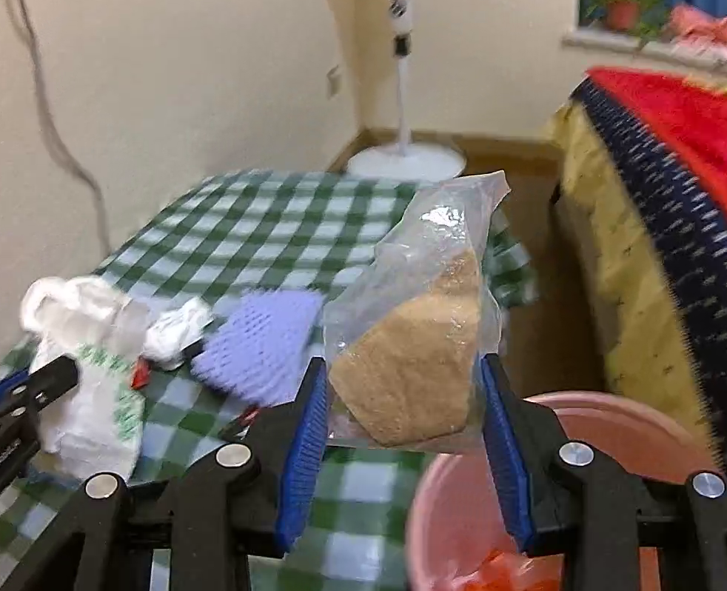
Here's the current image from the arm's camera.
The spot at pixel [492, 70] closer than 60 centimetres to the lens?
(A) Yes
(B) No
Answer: B
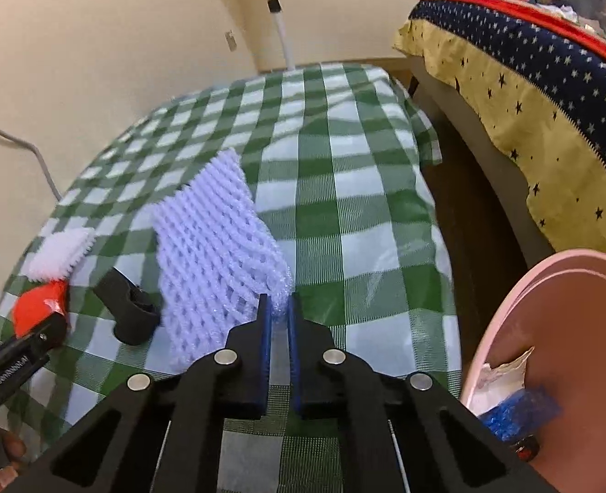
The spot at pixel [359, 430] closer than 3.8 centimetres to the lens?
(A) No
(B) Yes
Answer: A
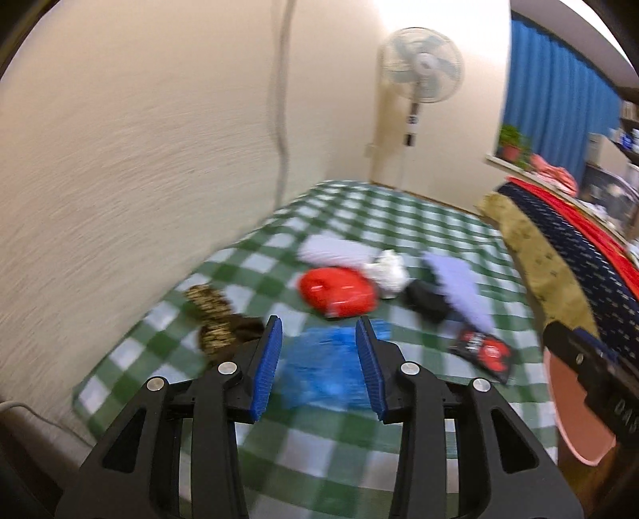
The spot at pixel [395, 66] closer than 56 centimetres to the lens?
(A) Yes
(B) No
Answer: B
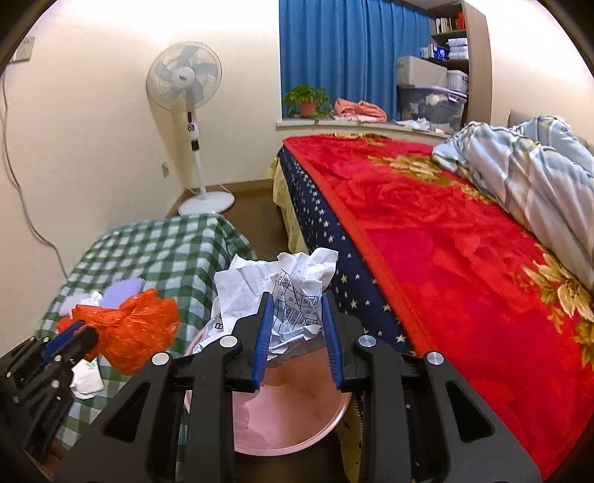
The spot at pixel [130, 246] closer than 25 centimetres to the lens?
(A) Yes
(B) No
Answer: B
